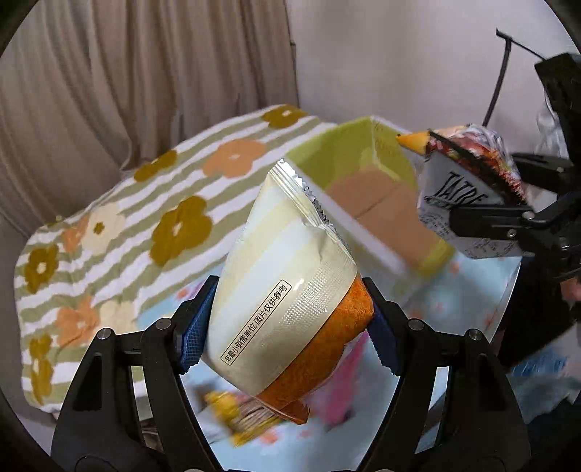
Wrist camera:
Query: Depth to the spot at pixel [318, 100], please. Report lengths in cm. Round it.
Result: ~124 centimeters
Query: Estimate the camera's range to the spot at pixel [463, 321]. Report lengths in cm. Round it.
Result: ~27 centimeters
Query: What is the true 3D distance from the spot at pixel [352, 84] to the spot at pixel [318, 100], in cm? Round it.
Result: ~32 centimeters
